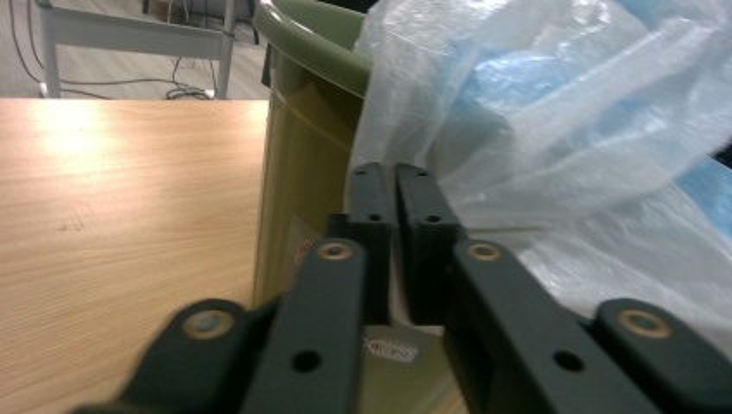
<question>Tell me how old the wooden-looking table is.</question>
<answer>The photo doesn't show how old the table is, so I can't tell.</answer>
<question>If you measured straight from the point at [354, 81] to the point at [204, 285] with a ruler, what would you get (m)?</question>
<answer>Close to 0.221 m.</answer>
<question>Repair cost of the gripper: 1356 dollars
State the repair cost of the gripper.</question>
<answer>1356 dollars</answer>
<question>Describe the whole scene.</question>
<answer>A dark two-fingered gripper reaches toward an olive-green bin with translucent plastic at its rim and something light blue showing through. The bin is by a surface with a light wood finish. Behind it, grey metal legs and dark cables can be seen on the floor.</answer>
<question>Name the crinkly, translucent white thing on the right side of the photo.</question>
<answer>A plastic bag</answer>
